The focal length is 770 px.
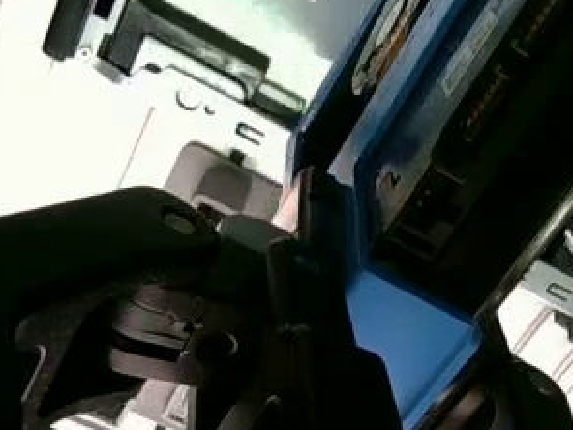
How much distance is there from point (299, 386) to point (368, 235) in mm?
56

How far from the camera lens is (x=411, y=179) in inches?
5.39

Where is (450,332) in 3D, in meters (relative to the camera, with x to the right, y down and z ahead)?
(0.028, 0.020, 0.128)

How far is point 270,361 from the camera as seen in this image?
0.326ft

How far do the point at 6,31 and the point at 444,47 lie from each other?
38.7cm

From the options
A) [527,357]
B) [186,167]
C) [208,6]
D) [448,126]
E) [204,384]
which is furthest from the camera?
[527,357]

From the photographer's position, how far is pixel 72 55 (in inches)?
11.90

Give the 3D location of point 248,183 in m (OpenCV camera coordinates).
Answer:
(-0.023, -0.019, 0.499)

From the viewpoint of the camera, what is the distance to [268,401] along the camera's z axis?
0.308 ft

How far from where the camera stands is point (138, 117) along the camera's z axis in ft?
1.615

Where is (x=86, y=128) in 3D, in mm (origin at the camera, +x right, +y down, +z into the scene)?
(-125, -53, 498)

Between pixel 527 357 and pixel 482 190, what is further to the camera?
pixel 527 357

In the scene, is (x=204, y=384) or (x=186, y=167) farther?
(x=186, y=167)

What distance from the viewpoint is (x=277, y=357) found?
0.097 m

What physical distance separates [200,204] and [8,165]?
137mm

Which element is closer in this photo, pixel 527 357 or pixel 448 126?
pixel 448 126

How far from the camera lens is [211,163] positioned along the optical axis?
0.496 metres

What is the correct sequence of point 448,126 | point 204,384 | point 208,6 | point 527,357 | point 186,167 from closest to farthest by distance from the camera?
point 204,384
point 448,126
point 208,6
point 186,167
point 527,357

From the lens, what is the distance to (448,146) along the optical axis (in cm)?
13.0

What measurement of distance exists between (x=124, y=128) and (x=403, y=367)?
39.3cm

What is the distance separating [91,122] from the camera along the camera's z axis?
0.496 meters

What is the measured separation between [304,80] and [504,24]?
18.9 cm
